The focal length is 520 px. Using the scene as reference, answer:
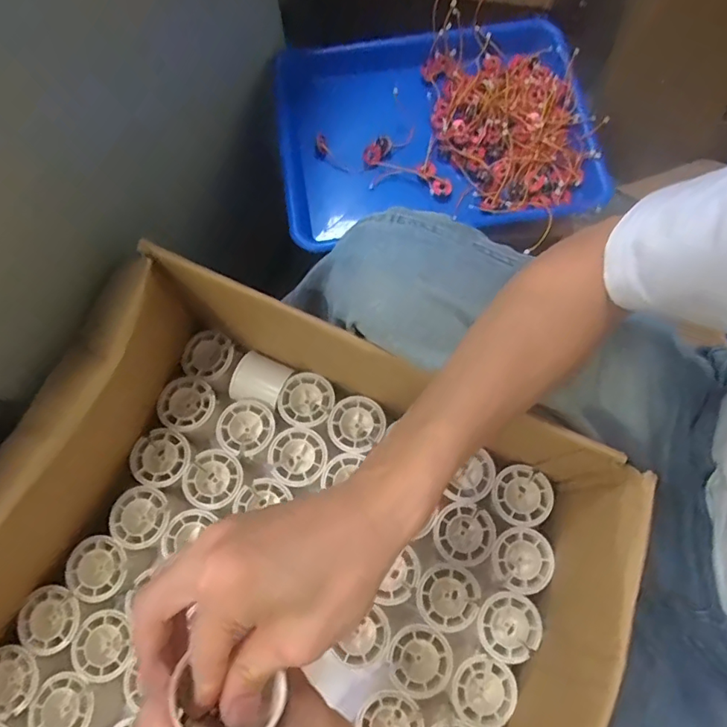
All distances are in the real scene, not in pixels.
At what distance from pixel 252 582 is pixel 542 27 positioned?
2.179ft

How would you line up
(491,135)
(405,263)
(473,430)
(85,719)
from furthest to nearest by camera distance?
(491,135) → (85,719) → (405,263) → (473,430)

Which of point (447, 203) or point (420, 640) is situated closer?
point (420, 640)

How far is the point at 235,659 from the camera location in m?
0.244

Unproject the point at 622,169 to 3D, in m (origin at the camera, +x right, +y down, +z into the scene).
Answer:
(0.530, -0.397, 1.067)

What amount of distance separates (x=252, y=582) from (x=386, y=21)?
41.21 inches

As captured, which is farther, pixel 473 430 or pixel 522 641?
pixel 522 641

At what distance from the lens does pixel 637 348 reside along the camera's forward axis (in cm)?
39.4

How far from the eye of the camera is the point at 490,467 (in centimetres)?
49.1

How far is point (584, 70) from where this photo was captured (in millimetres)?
1019

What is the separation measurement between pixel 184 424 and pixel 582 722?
40.3cm

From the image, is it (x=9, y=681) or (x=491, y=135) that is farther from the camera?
(x=491, y=135)

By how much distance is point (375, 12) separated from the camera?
37.45 inches

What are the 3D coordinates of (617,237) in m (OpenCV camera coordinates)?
(0.154, -0.076, 0.315)

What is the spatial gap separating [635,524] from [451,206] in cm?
36.4

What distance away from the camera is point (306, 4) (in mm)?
1011

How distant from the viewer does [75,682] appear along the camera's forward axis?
0.451 m

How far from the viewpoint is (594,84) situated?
105.4 cm

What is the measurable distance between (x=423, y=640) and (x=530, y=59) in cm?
62.8

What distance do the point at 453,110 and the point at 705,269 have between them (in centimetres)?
38.6

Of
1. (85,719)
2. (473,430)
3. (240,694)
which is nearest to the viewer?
(240,694)

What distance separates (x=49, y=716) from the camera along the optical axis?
1.445ft

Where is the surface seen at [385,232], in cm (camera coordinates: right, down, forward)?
(1.6, -9.3, 37.1)
